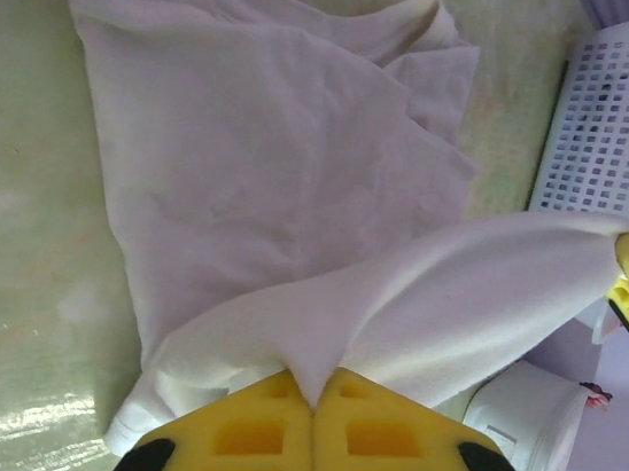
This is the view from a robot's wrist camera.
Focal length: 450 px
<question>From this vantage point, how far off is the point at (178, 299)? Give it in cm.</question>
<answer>Close to 19.7cm.</answer>
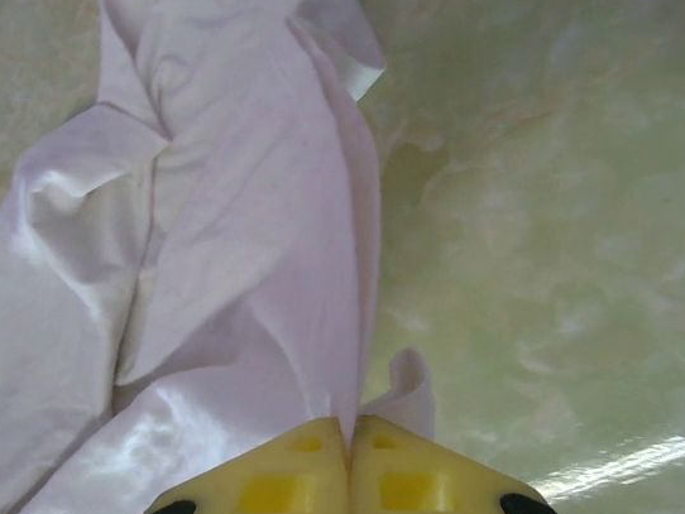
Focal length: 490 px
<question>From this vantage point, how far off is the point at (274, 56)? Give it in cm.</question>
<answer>Close to 27.2cm.</answer>
